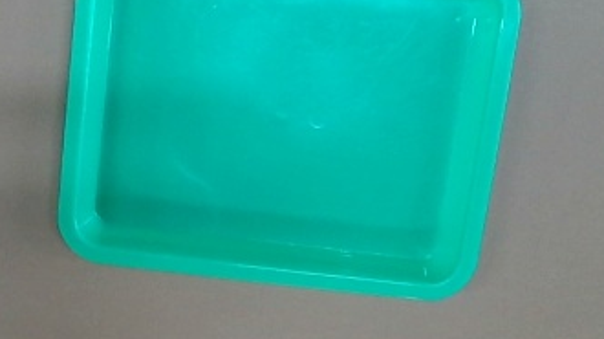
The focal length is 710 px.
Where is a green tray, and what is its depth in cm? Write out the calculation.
Location: (284, 107)
Edges: (71, 87), (498, 139)
Span in pixels = √((498 - 71)² + (139 - 87)²) = 430 px
Physical span ≈ 32.8 cm
Depth = focal length × physical span / span in pixels = 710 × 32.8 / 430 = 54.2 cm
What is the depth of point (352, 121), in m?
0.566
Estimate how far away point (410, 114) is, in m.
0.564
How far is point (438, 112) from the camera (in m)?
0.564
